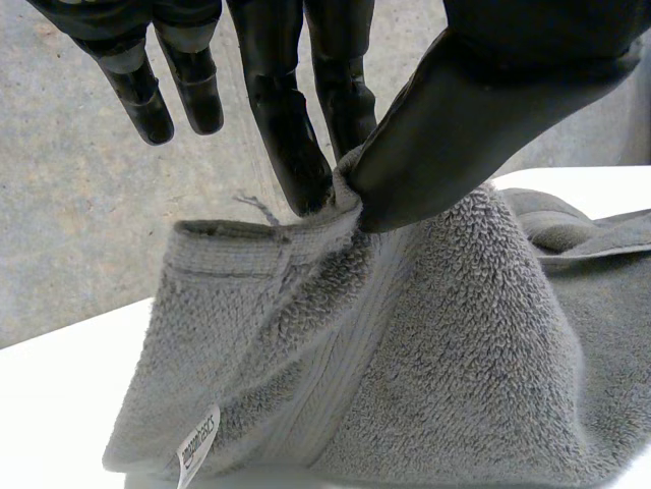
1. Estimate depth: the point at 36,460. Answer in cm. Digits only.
35
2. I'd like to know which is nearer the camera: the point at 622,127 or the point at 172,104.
point at 172,104
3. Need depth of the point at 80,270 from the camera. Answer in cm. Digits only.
61
